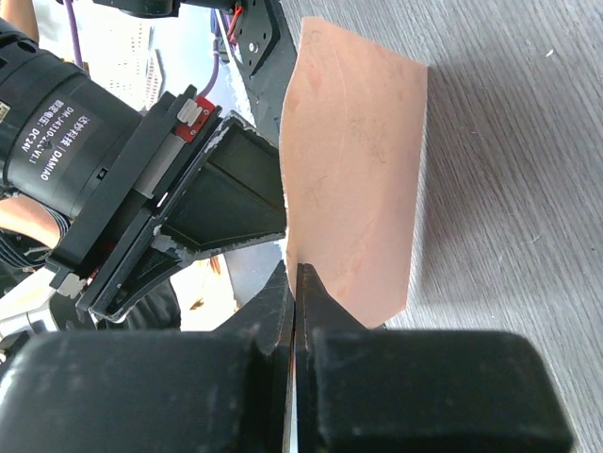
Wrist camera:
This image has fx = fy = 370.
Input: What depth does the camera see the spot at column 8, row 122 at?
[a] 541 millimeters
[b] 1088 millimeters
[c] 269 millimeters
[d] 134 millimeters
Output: d
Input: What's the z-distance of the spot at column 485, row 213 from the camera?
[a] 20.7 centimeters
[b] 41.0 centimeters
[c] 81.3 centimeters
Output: a
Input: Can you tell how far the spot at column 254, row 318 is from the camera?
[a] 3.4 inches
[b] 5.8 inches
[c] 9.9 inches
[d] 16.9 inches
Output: a
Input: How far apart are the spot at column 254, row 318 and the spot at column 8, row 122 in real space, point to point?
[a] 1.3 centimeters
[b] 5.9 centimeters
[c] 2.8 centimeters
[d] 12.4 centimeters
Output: d
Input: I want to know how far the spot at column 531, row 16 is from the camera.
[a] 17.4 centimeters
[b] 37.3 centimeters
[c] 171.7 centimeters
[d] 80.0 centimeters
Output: a
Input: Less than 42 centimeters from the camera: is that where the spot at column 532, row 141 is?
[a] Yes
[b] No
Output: a
